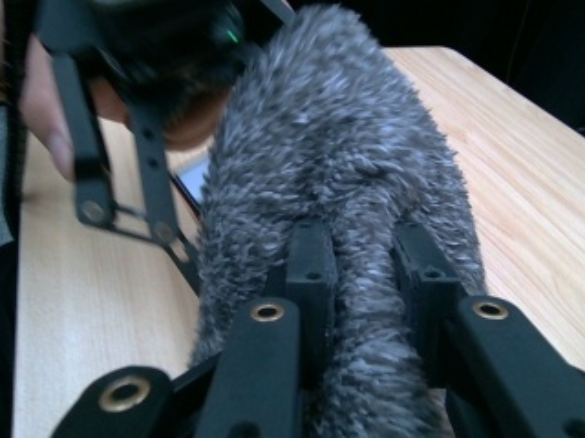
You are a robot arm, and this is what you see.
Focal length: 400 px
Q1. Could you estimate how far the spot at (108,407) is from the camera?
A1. The spot at (108,407) sits about 56 mm away.

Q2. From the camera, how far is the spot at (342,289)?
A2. The depth is 85 mm.

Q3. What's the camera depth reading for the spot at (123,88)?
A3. About 158 mm from the camera.

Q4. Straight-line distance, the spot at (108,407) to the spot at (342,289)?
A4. approx 48 mm

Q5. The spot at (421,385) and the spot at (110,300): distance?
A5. Estimated: 221 mm.

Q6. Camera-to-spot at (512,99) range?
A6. 527 mm from the camera.

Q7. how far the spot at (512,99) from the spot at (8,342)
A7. ~608 mm

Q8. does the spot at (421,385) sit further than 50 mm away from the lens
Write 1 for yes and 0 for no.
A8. 1

